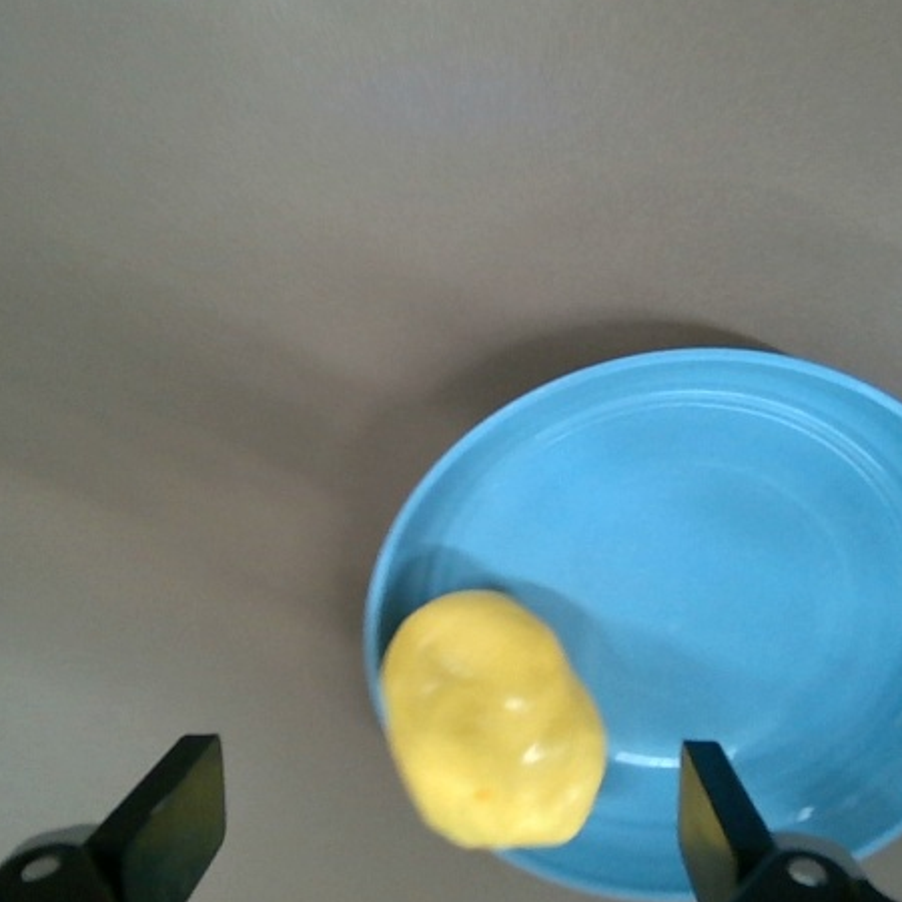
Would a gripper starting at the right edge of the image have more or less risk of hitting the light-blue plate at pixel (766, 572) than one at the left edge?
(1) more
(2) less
1

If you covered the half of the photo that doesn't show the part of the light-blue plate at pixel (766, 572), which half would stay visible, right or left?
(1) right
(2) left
1

